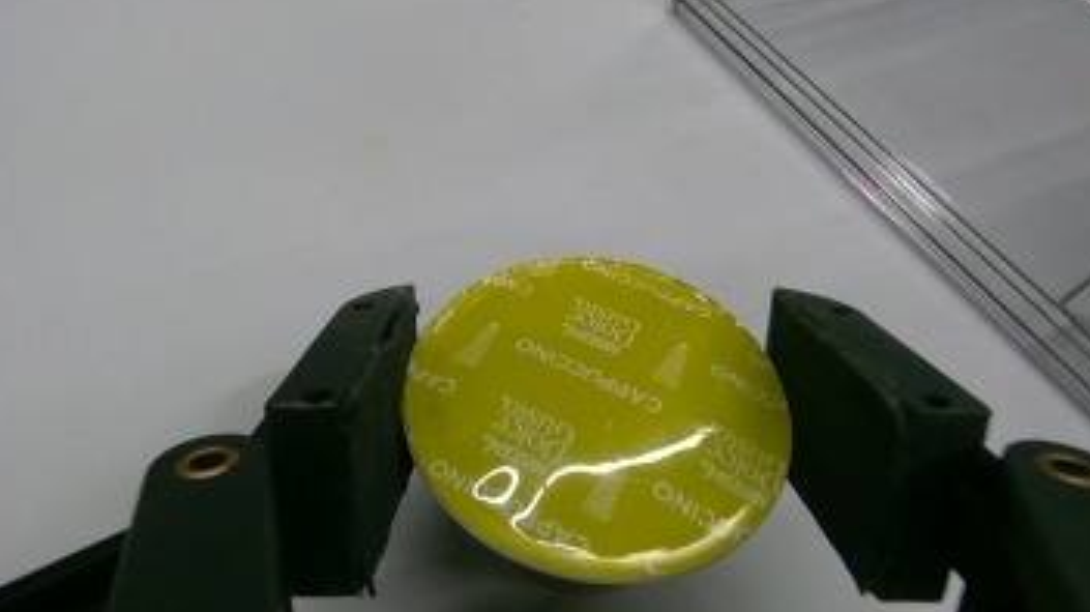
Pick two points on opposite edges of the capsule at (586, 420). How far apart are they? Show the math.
Physical size ~ 5.3 cm
Edge pixels: (405, 420), (790, 420)
Apparent size = 790 - 405 = 385 px
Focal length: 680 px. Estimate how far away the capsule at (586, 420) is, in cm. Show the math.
Distance from the camera = focal length * physical size / apparent size = 680 * 5.3 / 385 = 9.4 cm
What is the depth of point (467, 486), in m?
0.086
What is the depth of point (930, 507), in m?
0.074
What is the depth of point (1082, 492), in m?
0.063
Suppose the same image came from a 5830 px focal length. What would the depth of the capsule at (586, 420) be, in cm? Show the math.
Distance from the camera = focal length * physical size / apparent size = 5830 * 5.3 / 385 = 80.3 cm
